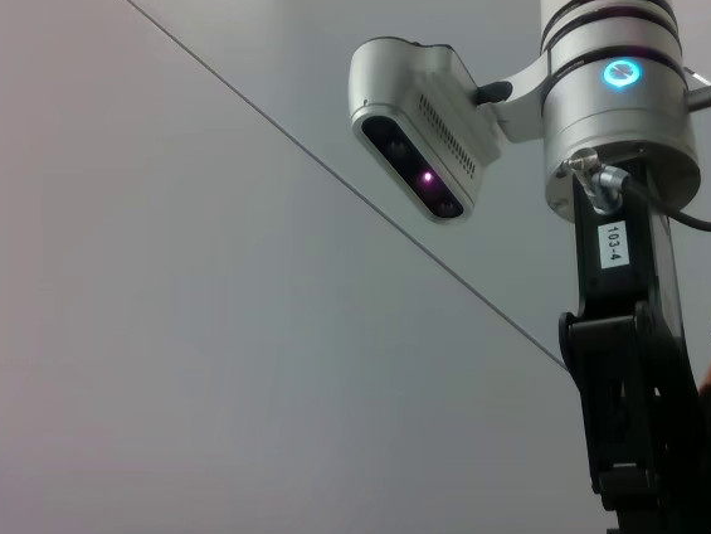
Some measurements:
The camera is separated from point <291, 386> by 553 mm.
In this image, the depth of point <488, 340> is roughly 578 mm.
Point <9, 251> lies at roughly 582 mm from the camera.
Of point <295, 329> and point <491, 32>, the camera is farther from point <491, 32>.
